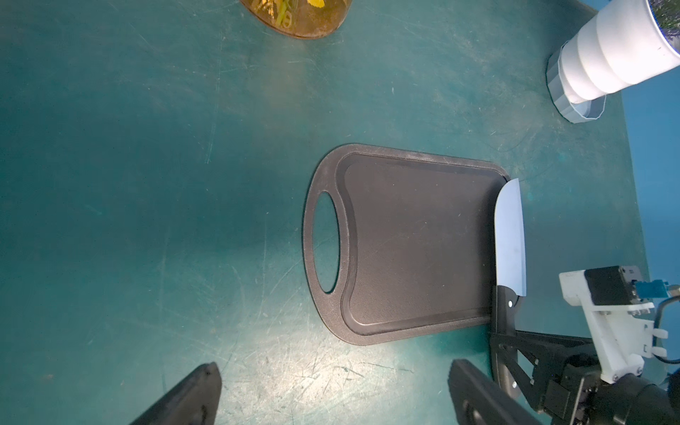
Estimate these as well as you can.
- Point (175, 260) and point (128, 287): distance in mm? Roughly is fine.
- ~36 mm
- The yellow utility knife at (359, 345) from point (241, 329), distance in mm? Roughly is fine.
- I can't spot any yellow utility knife.
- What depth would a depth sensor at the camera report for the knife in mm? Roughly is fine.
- About 322 mm.
